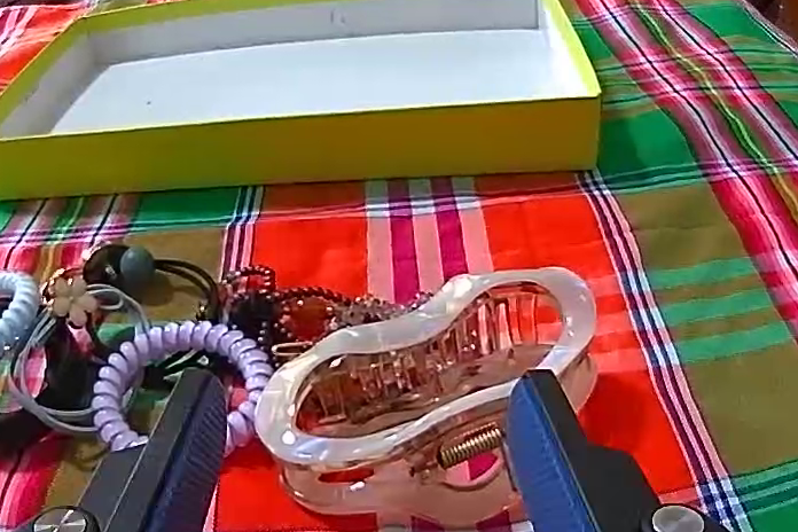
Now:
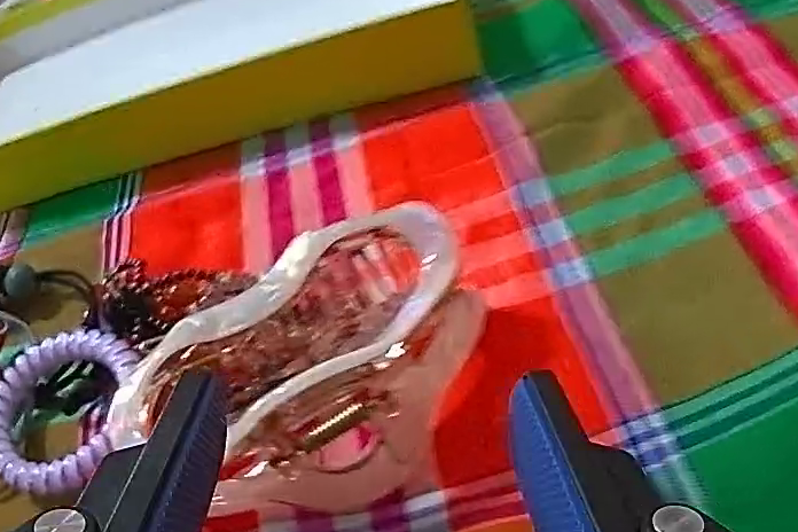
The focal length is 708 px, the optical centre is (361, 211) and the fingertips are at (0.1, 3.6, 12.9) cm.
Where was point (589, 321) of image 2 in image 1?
[678, 397]
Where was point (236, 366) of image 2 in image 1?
[366, 381]
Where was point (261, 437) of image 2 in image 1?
[415, 446]
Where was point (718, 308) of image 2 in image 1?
[782, 404]
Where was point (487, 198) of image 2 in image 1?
[598, 278]
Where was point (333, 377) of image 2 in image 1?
[485, 404]
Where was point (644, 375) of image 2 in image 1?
[718, 448]
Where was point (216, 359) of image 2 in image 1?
[354, 372]
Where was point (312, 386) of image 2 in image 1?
[469, 409]
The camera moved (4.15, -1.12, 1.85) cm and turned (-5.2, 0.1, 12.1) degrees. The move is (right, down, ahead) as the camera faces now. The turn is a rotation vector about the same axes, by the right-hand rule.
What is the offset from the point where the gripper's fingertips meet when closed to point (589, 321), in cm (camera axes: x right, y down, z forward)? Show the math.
In image 1: (678, 397)
Lens distortion: too large to triangulate
Depth ≈ 16.9 cm
Right of the camera ≈ 5.7 cm
Down from the camera ≈ 2.8 cm
From the fingertips = (right, down, depth) − fingertips = (5.7, 2.8, 16.9) − (0.1, 3.6, 12.9) = (5.6, -0.8, 4.0) cm
Between the fingers? no
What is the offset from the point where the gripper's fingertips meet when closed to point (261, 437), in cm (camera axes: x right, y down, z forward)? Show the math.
In image 1: (415, 446)
Lens distortion: small
With the camera's turn undone = (415, 446) rotated by (5.2, -0.1, -12.1) degrees = (453, 361)
Parallax in x = 453 − 261 = 192 px
Pixels from centre = 453 − 361 = 92 px
Depth = (focal length × move right − pixels from centre × move ahead) ÷ parallax = (708 × 4.15 − 92 × 1.85) ÷ 192 = (2938.2 − 170.2) ÷ 192 = 2768 ÷ 192 = 14.4 cm
Right of the camera ≈ -2.1 cm
Down from the camera ≈ 4.8 cm
From the fingertips = (right, down, depth) − fingertips = (-2.1, 4.8, 14.4) − (0.1, 3.6, 12.9) = (-2.2, 1.2, 1.5) cm
Between the fingers? maybe
